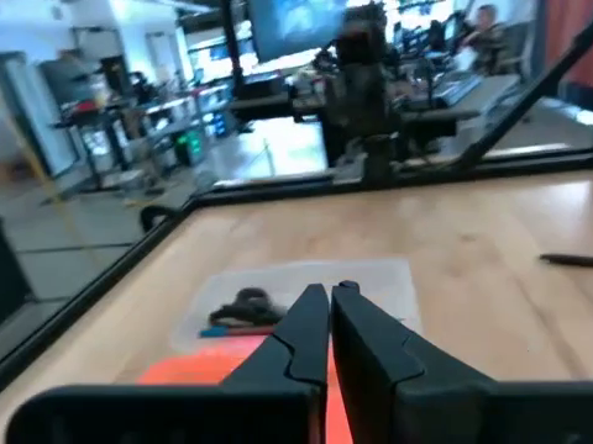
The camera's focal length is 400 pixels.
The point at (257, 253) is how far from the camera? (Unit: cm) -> Along the camera's viewing axis, the point at (257, 253) is 57.1 cm out.
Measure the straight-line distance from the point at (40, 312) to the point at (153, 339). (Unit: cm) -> The point at (40, 312) and the point at (153, 339) sit about 201.3 cm from each other.
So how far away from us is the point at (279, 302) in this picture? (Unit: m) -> The range from the camera to the point at (279, 302) is 0.429 m.
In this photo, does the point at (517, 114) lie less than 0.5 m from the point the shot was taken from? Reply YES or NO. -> NO
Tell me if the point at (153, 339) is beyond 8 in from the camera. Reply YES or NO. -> YES
